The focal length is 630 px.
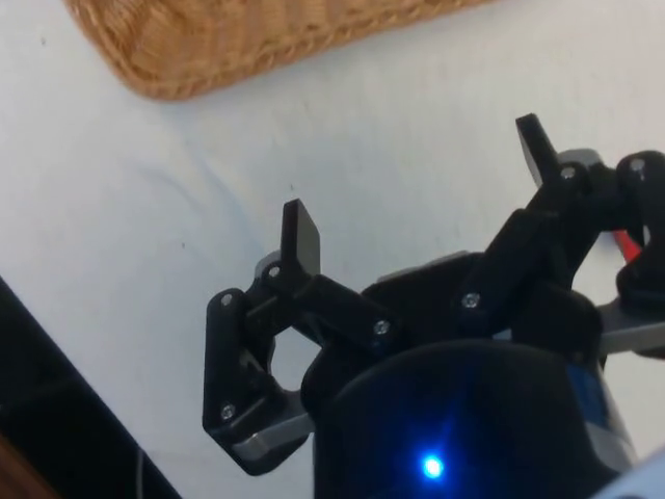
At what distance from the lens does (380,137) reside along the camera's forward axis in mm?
464

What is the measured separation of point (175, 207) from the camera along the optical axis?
0.514 m

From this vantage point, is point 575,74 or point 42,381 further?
point 42,381

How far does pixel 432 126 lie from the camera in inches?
17.97

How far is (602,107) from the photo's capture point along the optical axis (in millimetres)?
439

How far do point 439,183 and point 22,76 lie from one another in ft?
1.035

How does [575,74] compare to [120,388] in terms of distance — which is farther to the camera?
[120,388]

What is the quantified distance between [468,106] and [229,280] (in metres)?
0.249

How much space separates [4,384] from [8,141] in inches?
50.21

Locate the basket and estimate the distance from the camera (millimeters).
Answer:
(238, 42), 393 millimeters

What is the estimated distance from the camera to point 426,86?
440mm

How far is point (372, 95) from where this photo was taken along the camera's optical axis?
1.466 feet

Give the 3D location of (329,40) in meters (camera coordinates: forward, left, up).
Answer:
(0.370, 0.003, 0.129)

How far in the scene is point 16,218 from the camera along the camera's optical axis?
0.535 metres

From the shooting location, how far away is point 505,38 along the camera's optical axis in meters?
0.418

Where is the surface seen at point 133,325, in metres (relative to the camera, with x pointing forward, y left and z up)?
(0.594, 0.188, -0.061)

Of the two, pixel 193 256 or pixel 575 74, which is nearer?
pixel 575 74

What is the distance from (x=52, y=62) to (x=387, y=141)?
0.807 feet
